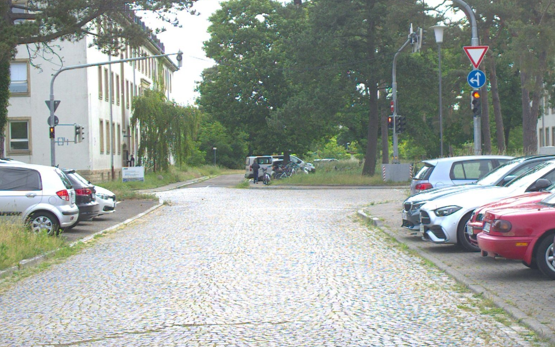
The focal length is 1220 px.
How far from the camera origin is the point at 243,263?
17.2m

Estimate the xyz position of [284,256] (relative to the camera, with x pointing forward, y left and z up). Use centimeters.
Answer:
(1837, -11, -124)

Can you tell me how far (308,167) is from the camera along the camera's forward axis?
7444cm

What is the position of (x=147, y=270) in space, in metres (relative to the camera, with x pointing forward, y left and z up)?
(16.55, 1.76, -1.31)

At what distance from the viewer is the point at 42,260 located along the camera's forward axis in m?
18.6

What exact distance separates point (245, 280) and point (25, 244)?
5.94 meters

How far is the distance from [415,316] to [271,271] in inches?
181

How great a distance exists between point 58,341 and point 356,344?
2.53m

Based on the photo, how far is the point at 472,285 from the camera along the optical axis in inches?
577

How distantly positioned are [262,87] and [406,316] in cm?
6732

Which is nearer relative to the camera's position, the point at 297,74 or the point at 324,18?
the point at 324,18

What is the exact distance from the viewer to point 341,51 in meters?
65.0

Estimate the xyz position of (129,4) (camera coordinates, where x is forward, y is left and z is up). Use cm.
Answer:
(4213, 513, 582)

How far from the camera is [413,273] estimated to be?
52.7ft

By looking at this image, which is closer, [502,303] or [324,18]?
[502,303]

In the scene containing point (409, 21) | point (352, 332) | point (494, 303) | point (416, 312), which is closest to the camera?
point (352, 332)

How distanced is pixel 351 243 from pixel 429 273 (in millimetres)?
5170

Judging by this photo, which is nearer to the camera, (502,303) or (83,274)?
(502,303)

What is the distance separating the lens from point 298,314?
1157 centimetres

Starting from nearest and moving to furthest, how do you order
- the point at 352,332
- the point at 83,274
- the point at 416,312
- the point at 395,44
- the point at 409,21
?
the point at 352,332, the point at 416,312, the point at 83,274, the point at 409,21, the point at 395,44

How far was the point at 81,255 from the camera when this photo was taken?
806 inches

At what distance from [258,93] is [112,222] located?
49.6 metres

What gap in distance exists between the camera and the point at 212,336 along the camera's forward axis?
10162 millimetres
